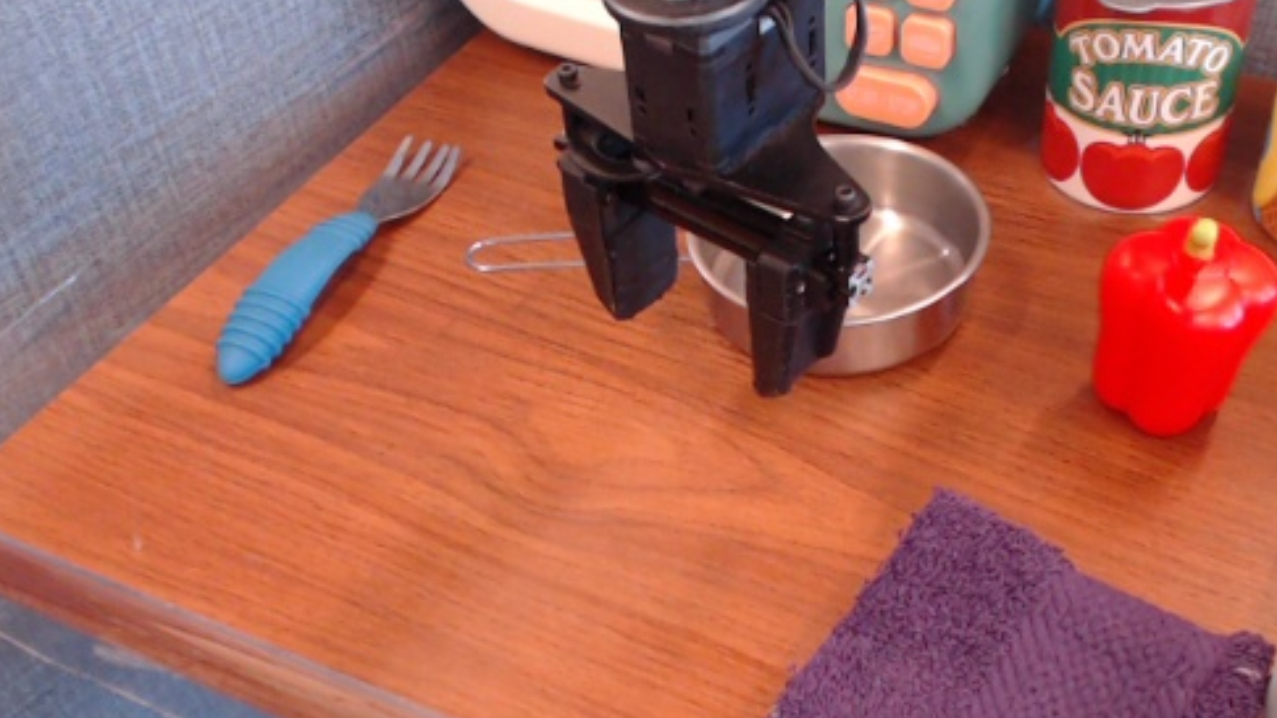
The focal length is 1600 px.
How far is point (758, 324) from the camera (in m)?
0.41
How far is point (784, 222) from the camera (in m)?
0.39
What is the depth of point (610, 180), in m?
0.42
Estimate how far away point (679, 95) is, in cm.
37.5
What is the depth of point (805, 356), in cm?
42.7
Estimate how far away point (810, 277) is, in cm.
39.2
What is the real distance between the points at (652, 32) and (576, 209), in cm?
8.1
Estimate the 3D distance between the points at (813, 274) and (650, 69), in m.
0.06
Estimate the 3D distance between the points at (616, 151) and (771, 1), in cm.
6.9
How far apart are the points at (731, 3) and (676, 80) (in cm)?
2.6
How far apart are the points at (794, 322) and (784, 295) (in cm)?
0.9
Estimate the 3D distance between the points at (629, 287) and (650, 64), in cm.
8.5
